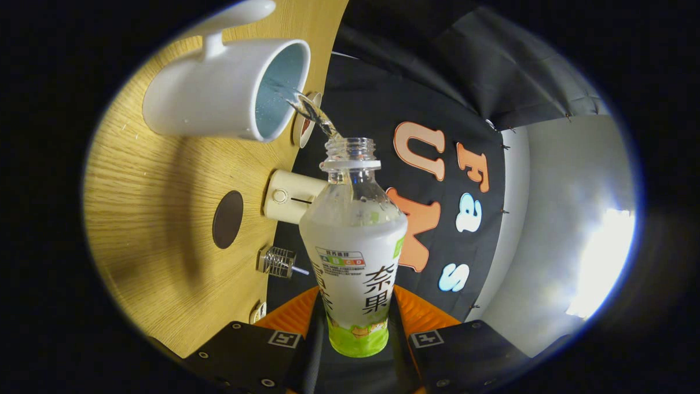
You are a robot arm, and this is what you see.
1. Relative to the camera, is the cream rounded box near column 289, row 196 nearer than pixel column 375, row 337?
No.
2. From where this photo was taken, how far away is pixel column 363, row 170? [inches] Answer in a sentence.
Its depth is about 3.5 in.
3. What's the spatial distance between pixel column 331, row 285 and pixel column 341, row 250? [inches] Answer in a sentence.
I'd say 1.2 in.
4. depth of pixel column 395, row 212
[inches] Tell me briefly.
3.4 in or so.
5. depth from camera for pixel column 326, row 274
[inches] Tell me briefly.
Somewhere near 3.5 in.
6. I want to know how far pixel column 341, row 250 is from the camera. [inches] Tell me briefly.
3.1 in, roughly.
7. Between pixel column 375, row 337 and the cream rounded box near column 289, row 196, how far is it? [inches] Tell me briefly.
Just about 14.3 in.
